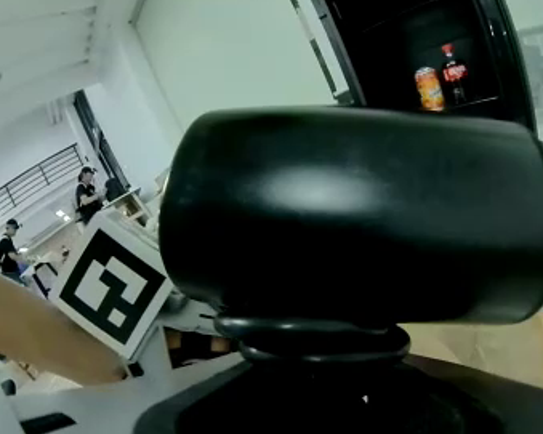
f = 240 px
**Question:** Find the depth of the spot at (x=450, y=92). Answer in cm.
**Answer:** 50.6 cm

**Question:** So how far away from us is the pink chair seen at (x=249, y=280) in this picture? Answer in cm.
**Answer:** not visible

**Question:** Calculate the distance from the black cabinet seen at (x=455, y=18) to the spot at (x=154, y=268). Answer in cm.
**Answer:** 77.7 cm

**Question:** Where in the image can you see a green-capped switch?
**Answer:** can't see any green-capped switch

